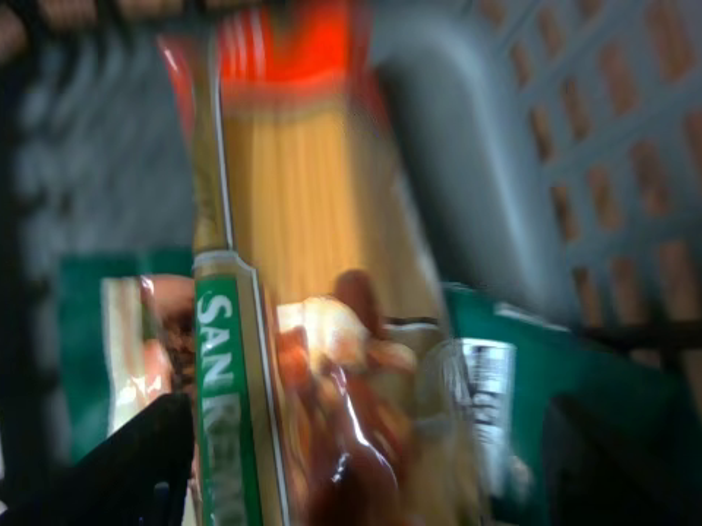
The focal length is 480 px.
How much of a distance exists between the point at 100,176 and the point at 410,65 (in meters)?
0.147

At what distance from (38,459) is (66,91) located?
152mm

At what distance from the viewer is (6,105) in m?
0.202

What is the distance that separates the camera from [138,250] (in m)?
0.206

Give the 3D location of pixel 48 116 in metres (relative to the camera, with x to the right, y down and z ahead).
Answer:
(-0.129, -0.063, 0.208)

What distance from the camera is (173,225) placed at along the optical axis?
209 mm

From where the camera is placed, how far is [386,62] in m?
0.218

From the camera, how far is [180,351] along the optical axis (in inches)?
7.63

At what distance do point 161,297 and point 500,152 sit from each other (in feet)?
0.529

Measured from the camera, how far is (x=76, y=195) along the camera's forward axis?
0.684 ft

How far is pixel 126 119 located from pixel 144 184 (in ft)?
0.101

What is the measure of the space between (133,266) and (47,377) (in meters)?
0.055

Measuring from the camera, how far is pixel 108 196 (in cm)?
21.0

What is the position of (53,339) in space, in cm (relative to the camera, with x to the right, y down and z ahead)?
(-12.1, 3.1, 19.8)

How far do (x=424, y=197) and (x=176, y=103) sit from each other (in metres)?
0.120

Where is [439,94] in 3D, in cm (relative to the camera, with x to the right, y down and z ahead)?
(4.2, -7.9, 22.0)

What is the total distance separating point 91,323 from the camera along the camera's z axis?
19.8 cm

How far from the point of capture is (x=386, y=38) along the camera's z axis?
0.214m
